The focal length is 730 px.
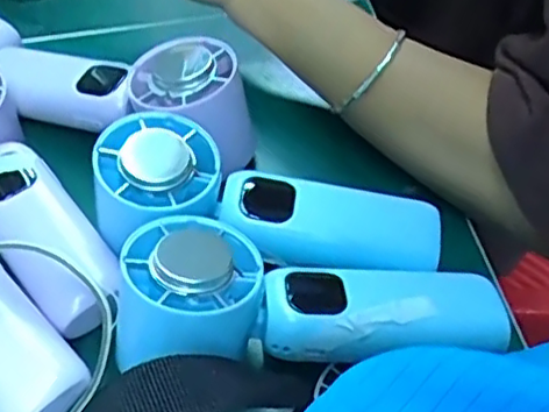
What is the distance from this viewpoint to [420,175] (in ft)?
1.174

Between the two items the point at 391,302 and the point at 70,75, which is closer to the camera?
the point at 391,302

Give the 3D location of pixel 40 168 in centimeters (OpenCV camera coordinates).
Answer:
(-10.9, -1.8, 33.5)

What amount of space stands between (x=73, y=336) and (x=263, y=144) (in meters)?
0.172

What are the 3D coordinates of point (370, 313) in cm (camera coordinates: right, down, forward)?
(3.7, 4.2, 28.3)

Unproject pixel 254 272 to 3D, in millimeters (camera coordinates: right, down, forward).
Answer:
(-8, 26, 280)

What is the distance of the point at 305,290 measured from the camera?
1.002 ft

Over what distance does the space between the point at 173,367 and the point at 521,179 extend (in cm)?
17.6

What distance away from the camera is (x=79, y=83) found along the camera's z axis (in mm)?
365

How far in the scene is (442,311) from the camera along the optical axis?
11.34 inches

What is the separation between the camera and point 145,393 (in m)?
0.232

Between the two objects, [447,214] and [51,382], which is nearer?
[51,382]

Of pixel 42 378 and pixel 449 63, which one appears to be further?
pixel 449 63

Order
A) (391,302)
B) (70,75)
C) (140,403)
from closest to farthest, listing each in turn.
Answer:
(140,403)
(391,302)
(70,75)

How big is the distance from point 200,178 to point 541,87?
0.493 ft

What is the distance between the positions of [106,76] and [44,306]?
0.124m

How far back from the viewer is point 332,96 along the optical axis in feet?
1.197

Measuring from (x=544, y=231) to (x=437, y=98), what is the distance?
0.247ft

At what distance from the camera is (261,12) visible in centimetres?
36.7

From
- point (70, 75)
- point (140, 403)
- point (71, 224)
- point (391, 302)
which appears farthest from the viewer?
point (70, 75)

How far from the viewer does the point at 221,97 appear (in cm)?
33.3

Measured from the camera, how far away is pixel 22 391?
28.5 cm

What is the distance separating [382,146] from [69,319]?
172 mm
